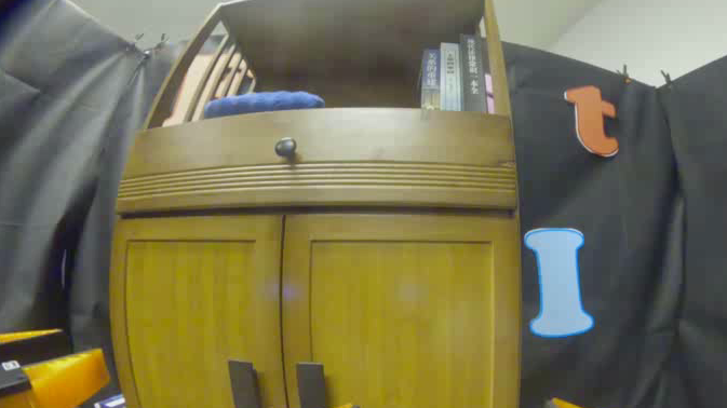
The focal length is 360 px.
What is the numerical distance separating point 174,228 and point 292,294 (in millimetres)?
200

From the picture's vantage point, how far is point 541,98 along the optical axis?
92.6 centimetres

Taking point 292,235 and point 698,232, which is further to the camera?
point 698,232

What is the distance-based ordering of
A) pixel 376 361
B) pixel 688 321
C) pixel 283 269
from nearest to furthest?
pixel 376 361 → pixel 283 269 → pixel 688 321

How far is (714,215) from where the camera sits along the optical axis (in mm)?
637

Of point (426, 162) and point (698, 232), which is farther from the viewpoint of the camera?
point (698, 232)

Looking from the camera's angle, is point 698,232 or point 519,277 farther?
point 698,232

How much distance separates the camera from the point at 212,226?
0.423 m

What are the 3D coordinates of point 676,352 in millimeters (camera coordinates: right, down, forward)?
(943, 481, 639)

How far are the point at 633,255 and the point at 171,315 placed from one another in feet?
3.534

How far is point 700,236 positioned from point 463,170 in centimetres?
92.2

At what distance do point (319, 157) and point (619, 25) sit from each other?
2040 millimetres

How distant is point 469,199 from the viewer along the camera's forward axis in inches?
15.87

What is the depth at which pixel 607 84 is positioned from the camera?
949 mm

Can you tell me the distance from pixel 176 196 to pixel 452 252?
37.3 centimetres

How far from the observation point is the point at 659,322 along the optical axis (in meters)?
0.681

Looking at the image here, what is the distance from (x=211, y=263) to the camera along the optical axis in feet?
1.346

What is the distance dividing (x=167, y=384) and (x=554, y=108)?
3.876 feet

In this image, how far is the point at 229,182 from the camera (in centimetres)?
43.1

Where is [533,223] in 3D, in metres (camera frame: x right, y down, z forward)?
(0.430, 0.048, 0.809)

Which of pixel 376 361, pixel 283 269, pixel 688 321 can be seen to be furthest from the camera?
pixel 688 321

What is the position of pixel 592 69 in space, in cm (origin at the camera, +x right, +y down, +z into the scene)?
(75.8, -60.2, 96.8)

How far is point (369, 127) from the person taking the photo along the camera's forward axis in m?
0.447
